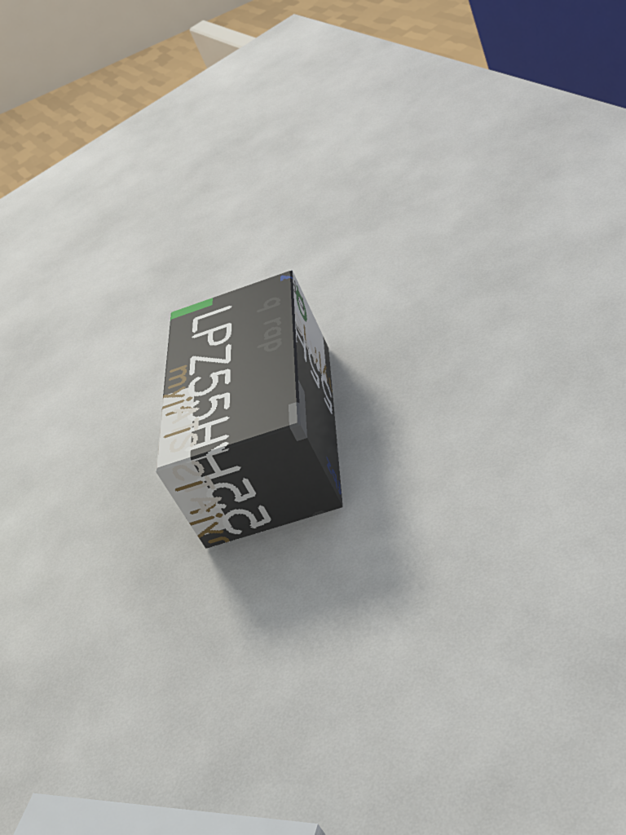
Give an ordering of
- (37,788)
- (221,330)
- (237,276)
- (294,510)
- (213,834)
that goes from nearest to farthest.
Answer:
(213,834), (37,788), (294,510), (221,330), (237,276)

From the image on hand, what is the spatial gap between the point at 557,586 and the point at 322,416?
10.6 cm

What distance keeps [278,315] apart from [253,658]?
0.122 m

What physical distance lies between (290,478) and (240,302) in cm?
8.1

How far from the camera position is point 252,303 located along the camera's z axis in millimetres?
408

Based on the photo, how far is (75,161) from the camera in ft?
2.211

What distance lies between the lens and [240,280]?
503 millimetres

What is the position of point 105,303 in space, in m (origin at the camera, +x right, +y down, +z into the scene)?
(-0.098, -0.054, 0.533)

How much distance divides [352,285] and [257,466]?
0.133m

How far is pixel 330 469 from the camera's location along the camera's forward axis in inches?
14.61

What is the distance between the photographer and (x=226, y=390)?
0.375 meters

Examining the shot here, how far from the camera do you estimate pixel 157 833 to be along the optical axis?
0.982 feet

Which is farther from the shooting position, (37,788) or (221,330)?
(221,330)

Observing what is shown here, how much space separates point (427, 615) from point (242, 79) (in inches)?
17.17

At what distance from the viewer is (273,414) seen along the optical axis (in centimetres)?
35.6

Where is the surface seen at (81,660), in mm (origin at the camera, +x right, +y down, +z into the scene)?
(-75, 78, 366)

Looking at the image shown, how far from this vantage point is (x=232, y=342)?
39.5 centimetres

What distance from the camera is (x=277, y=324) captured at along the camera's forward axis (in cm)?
39.2

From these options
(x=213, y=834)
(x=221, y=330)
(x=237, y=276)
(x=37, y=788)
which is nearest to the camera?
(x=213, y=834)

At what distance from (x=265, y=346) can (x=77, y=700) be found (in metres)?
0.130

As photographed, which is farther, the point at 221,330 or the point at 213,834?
the point at 221,330

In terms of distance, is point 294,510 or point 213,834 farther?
point 294,510

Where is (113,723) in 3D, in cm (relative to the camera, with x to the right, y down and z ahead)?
(-6.0, 9.2, 34.1)
